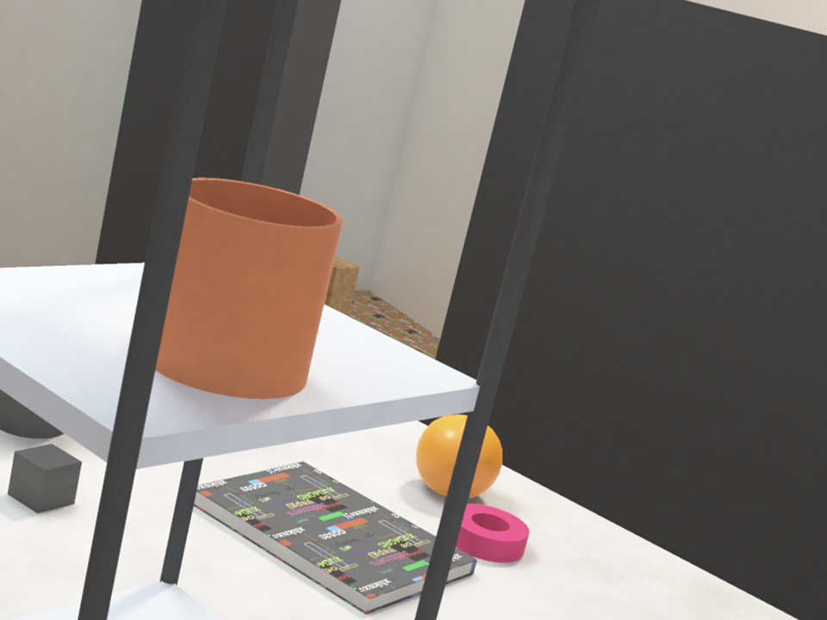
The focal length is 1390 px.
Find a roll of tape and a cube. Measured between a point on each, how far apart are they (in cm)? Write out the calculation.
Roll of tape: pixel (492, 534), depth ≈ 109.6 cm
Cube: pixel (44, 478), depth ≈ 98.7 cm
Offset across the image ≈ 32.9 cm
Depth offset = 109.6 − 98.7 = 10.9 cm
Total distance = √(offset across the image² + depth offset²) = √(32.9² + 10.9²) = 34.7 cm
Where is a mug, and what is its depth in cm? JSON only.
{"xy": [248, 289], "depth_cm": 61.8}
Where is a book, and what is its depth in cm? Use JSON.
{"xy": [328, 534], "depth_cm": 104.1}
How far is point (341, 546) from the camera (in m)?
1.03
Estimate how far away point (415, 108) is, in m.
5.07
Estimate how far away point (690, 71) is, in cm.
146.4
